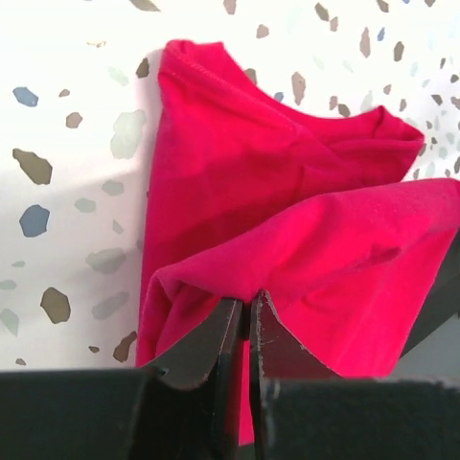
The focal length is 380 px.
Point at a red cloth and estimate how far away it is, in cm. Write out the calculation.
Pixel: (280, 200)
Edges: (149, 201), (458, 228)
Size in the image = √((458 - 149)² + (228 - 201)²) = 310 px
Real size ≈ 18.8 cm
Distance = focal length · real size / size in the image = 380 · 18.8 / 310 = 23.0 cm
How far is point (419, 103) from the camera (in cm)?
32.6
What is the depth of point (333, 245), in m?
0.17
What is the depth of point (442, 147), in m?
0.36
